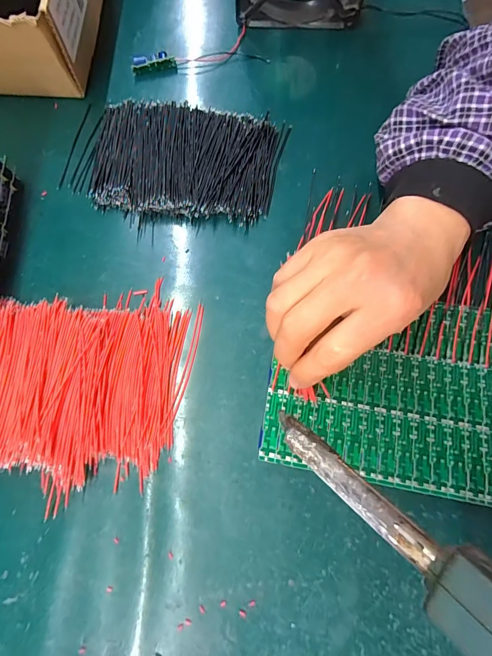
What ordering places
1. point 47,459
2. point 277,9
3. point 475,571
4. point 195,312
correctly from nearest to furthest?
point 475,571 → point 47,459 → point 195,312 → point 277,9

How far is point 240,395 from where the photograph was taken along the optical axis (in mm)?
270

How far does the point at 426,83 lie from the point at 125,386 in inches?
12.72

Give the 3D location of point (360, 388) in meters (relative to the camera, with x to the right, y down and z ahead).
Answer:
(0.078, 0.038, 0.257)

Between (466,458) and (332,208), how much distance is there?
20.0 cm

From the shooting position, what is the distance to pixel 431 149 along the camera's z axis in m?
0.239

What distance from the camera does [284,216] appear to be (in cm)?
29.7

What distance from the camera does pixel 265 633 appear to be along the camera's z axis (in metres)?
0.242

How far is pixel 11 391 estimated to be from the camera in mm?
249

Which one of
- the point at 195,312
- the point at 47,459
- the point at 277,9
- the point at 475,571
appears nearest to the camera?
the point at 475,571

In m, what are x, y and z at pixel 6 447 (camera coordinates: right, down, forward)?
(-0.155, 0.074, 0.242)

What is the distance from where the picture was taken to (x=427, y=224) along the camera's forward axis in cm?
22.5

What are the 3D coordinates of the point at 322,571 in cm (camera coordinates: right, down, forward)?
(4.7, 14.8, 24.8)

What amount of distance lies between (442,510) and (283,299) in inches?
6.85

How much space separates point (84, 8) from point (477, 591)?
473 millimetres

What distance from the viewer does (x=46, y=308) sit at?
0.261 meters

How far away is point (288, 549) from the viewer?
0.250 metres

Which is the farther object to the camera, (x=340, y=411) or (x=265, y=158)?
(x=265, y=158)

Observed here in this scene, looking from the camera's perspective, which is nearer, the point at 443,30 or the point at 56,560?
the point at 56,560

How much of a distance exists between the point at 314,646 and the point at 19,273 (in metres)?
0.323

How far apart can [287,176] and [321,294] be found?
0.157 meters

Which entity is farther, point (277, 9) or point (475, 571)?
point (277, 9)

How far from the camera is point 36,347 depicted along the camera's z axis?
25.3 cm
